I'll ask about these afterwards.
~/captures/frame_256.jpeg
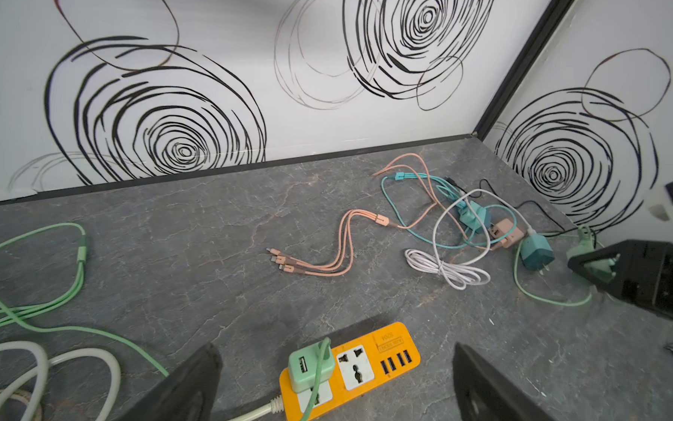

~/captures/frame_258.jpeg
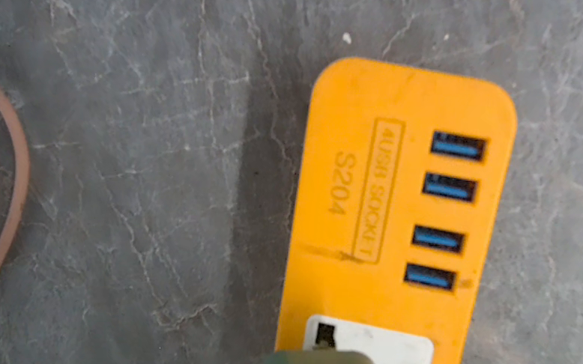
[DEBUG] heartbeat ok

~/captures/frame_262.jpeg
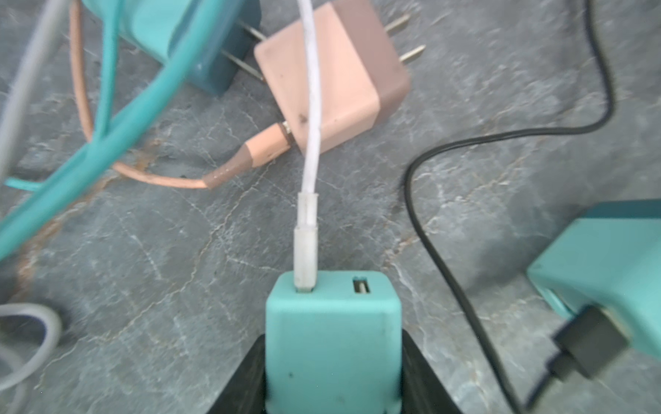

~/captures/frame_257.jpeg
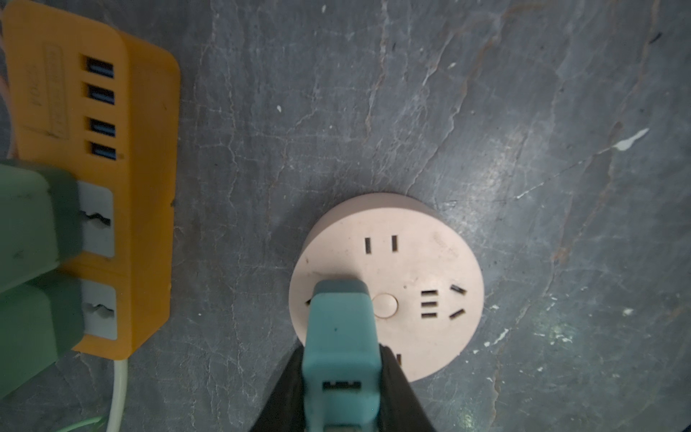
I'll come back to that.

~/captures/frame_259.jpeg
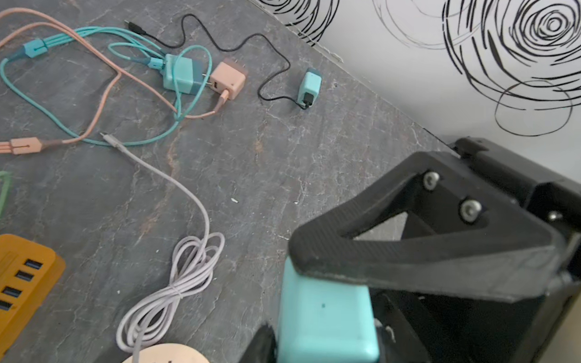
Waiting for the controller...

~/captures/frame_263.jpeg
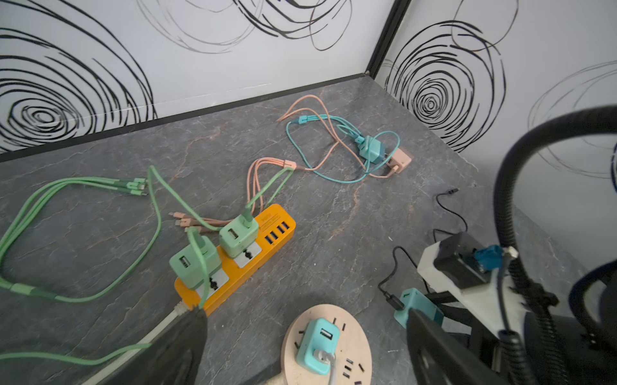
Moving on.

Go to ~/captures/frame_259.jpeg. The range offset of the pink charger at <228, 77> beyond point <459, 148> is 31.4 centimetres.
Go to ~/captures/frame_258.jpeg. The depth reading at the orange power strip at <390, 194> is 12.2 centimetres.
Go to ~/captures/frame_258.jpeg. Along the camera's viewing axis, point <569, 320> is 14.9 centimetres out.
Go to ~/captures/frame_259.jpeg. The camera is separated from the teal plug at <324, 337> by 7.8 centimetres.
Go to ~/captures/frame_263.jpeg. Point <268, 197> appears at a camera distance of 36.0 centimetres.
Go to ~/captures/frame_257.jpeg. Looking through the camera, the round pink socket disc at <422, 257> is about 11.6 centimetres away.
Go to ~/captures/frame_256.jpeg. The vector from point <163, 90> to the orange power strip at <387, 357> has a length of 48.4 centimetres.
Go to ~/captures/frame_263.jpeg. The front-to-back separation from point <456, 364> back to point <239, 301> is 20.6 centimetres.
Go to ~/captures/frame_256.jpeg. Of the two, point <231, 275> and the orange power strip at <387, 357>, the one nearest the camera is the orange power strip at <387, 357>.
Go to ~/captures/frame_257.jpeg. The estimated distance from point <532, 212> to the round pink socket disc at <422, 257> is 7.6 centimetres.
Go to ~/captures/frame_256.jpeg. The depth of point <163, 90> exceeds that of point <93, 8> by 8.4 centimetres.
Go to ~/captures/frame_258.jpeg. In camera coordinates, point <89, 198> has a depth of 16.8 centimetres.
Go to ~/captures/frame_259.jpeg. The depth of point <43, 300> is 30.2 centimetres.
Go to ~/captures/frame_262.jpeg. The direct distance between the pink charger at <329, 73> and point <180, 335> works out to 11.5 centimetres.
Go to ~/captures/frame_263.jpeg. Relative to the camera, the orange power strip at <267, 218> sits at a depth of 30.5 centimetres.
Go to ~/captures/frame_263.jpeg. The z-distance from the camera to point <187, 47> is 37.9 centimetres.
